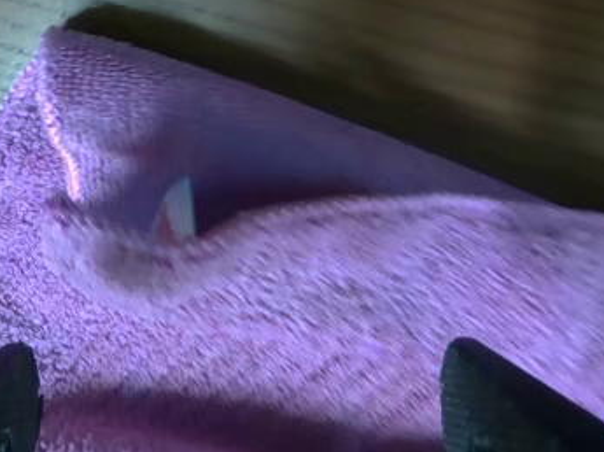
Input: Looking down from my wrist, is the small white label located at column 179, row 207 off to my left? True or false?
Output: true
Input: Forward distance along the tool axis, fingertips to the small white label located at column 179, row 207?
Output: about 51 mm
